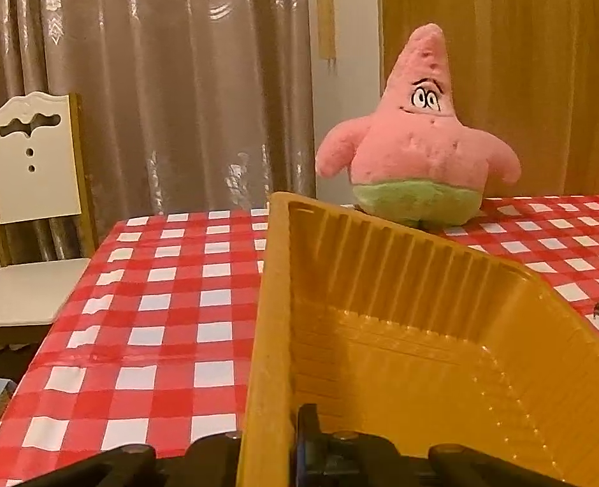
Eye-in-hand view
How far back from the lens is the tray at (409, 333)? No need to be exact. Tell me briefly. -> The z-distance from the camera to the tray at (409, 333) is 30 centimetres.
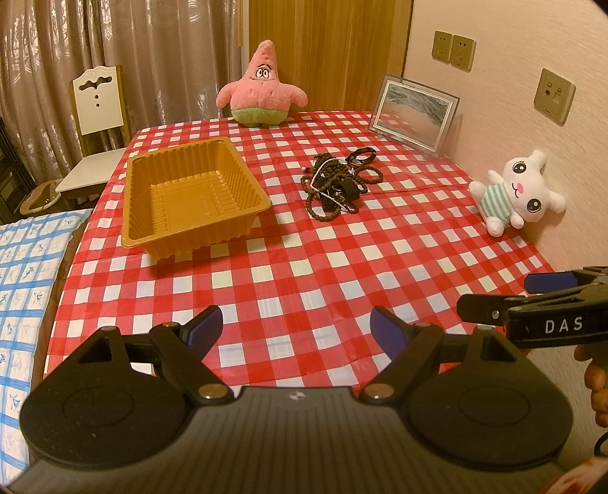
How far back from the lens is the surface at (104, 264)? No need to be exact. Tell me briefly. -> The z-distance from the camera to the surface at (104, 264) is 36 centimetres.
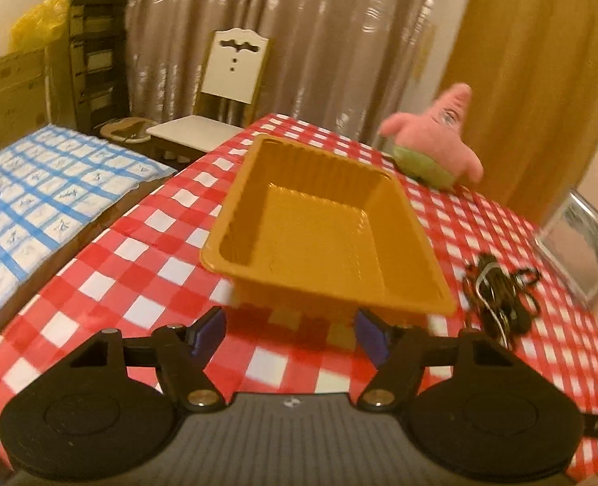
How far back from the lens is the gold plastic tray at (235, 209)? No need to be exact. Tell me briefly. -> The z-distance from the camera to the gold plastic tray at (235, 209) is 25 centimetres.
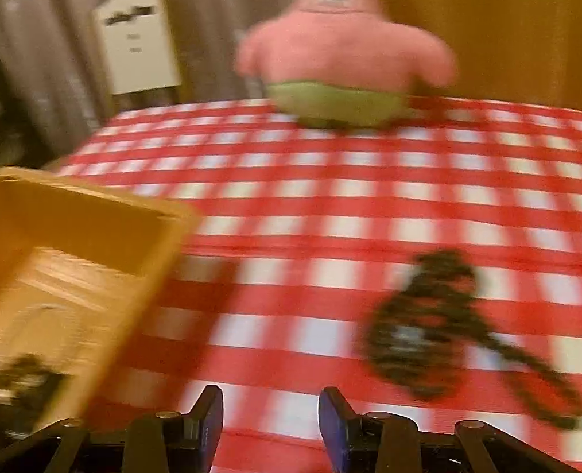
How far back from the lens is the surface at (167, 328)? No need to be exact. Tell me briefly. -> The z-distance from the camera to the surface at (167, 328) is 28 centimetres.
